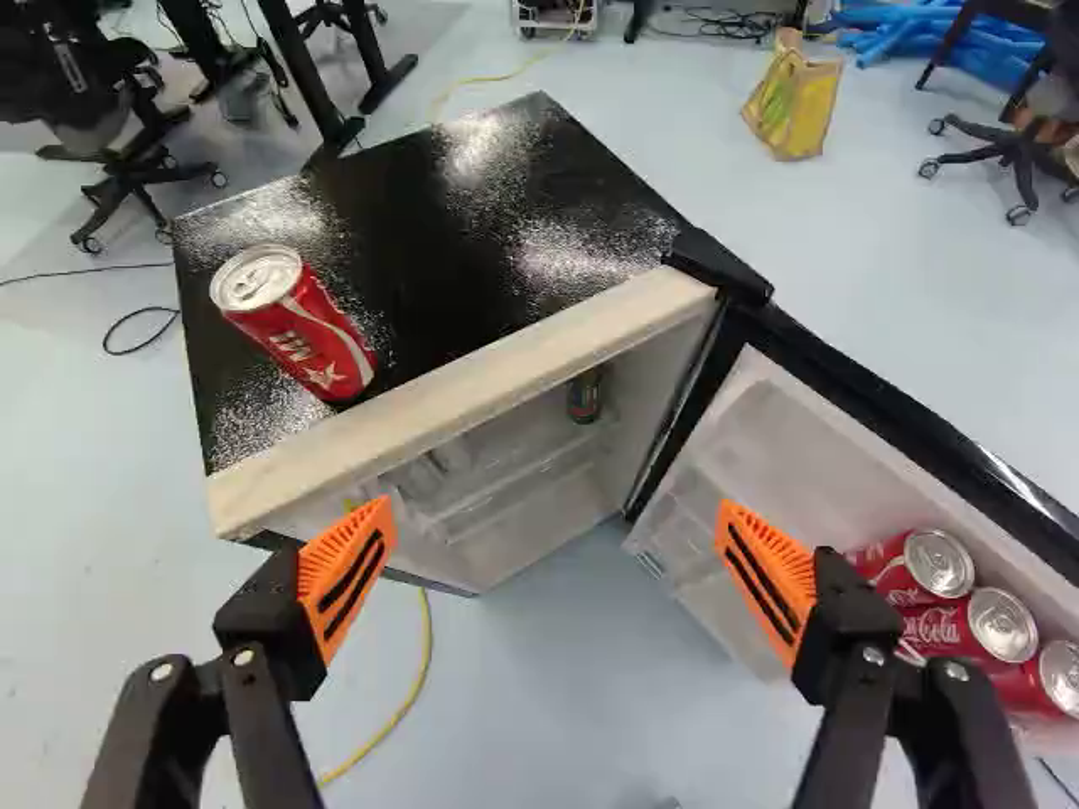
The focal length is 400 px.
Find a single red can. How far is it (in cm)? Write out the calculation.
Location: (300, 326)
Edge pixels: (268, 352), (327, 293)
Size in the image = sqrt((327 - 268)**2 + (352 - 293)**2) = 83 px
Real size ~ 5.8 cm
Distance = focal length * real size / size in the image = 400 * 5.8 / 83 = 28.0 cm
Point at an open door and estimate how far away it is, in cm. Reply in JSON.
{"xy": [810, 455], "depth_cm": 38.3}
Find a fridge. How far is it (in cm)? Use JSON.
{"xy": [437, 219], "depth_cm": 41.5}
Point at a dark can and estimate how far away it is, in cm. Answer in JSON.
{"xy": [584, 396], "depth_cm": 65.6}
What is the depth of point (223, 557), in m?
1.032
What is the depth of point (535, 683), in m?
0.889
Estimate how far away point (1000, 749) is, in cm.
8.0
